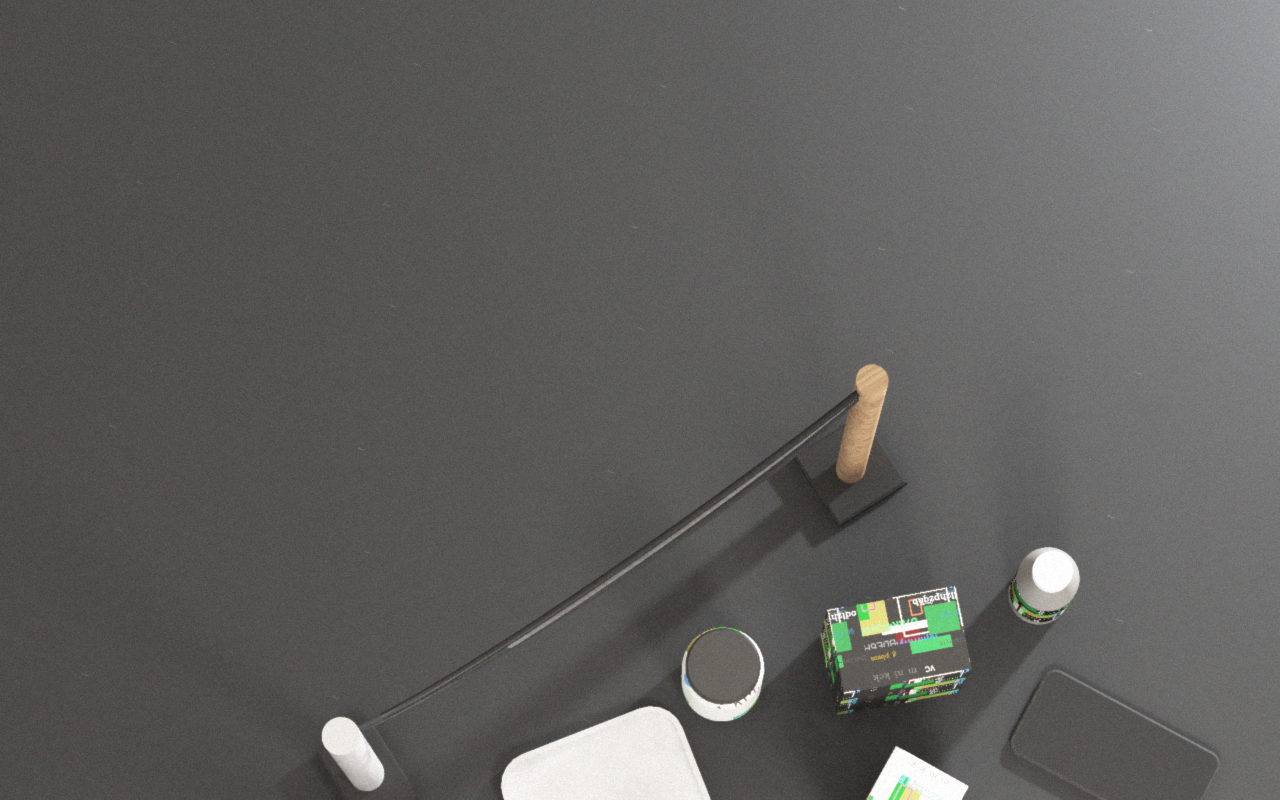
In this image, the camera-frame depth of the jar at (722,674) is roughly 365 centimeters.
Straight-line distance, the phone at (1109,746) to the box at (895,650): 24 centimeters.
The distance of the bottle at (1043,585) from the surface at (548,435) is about 43 centimeters.
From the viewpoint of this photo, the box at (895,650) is 361 centimeters away.
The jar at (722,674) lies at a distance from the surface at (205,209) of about 58 centimeters.
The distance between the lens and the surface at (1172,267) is 383 centimeters.
